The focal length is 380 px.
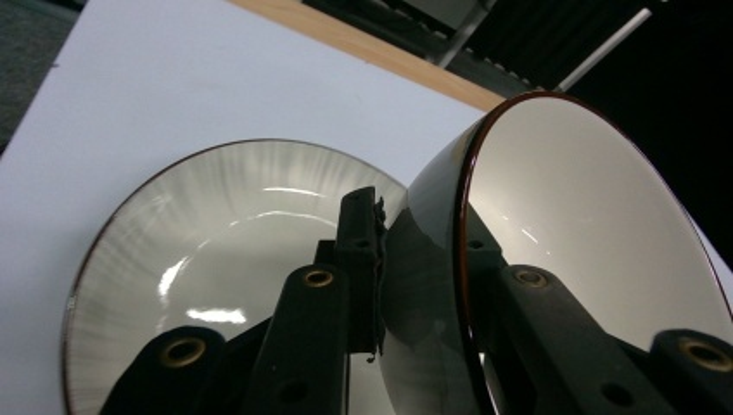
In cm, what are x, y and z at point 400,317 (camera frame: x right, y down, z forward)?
(0.7, 2.3, 8.0)

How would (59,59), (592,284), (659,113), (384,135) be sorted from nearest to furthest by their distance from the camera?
1. (592,284)
2. (59,59)
3. (384,135)
4. (659,113)

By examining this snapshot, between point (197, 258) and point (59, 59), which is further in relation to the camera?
point (59, 59)

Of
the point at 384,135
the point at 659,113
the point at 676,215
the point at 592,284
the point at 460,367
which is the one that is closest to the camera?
the point at 460,367

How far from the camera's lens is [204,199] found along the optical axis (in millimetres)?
169

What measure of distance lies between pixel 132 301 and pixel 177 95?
127mm

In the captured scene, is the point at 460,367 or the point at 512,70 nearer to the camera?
the point at 460,367

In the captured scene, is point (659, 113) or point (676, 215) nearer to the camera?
point (676, 215)

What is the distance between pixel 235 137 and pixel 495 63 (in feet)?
8.08

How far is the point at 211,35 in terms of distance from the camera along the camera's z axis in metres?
0.26

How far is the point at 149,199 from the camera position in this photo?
148 mm

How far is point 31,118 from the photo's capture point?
167mm

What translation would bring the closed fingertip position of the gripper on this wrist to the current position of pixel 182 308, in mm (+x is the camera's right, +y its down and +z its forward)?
(-84, 33, 38)

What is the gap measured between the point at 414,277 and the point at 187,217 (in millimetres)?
121

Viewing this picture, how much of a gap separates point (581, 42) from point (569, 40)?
8.9 cm

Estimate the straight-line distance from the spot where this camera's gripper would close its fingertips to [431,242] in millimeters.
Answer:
35

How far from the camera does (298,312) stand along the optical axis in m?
0.06

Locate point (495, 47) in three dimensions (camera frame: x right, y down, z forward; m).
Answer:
(0.775, -0.968, 2.254)

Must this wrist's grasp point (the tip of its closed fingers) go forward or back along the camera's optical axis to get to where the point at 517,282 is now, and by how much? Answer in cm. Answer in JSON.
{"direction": "back", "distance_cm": 4.6}

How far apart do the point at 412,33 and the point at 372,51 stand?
178.4cm

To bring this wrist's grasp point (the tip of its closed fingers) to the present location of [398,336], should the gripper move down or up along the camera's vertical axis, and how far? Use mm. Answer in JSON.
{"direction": "down", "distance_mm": 20}

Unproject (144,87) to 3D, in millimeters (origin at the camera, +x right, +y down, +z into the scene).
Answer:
(-123, -67, 206)

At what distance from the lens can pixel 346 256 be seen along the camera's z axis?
0.08 meters

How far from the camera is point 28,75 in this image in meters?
0.86

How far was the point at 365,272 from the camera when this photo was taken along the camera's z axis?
0.08 meters

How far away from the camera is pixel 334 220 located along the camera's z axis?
20.9 centimetres

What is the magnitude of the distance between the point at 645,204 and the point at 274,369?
143mm
